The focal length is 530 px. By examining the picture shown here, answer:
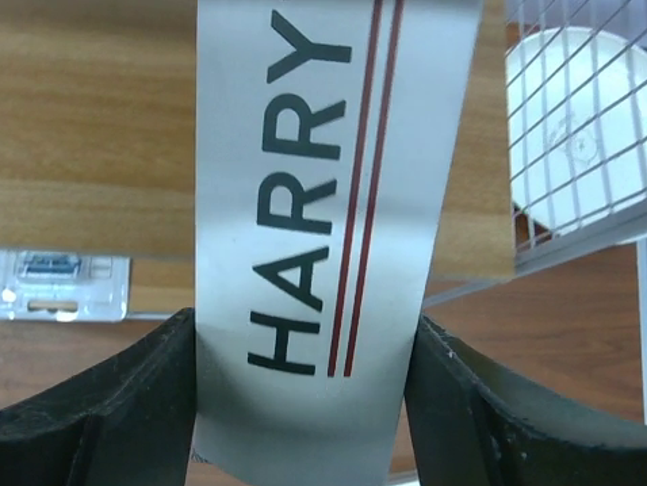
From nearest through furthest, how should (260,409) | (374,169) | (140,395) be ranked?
(140,395)
(374,169)
(260,409)

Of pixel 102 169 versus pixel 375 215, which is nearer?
pixel 375 215

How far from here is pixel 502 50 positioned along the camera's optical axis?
19.6 centimetres

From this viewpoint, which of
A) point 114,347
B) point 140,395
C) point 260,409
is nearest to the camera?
point 140,395

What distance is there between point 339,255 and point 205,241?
3.0cm

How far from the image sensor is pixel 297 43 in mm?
103

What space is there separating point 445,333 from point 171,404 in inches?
2.44

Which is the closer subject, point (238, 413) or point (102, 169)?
point (238, 413)

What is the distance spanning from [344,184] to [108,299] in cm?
32.7

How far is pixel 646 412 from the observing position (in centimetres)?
44.6

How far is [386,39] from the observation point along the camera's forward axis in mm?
102

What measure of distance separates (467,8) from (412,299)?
0.199ft

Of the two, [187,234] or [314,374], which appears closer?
[314,374]

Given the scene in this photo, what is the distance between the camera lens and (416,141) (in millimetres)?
109

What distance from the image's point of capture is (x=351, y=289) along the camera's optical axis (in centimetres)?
12.0

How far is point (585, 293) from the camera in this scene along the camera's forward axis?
0.458 meters

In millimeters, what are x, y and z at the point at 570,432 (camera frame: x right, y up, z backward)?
(30, -23, -64)

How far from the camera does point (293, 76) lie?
0.104m

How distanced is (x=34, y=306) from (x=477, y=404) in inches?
15.01

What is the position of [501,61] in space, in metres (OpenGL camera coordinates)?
(0.064, 0.065, -0.195)

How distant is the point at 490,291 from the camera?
17.60 inches

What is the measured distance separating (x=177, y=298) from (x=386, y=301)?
1.026ft

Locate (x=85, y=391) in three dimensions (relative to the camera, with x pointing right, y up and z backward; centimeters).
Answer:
(-3.9, -2.5, -8.6)
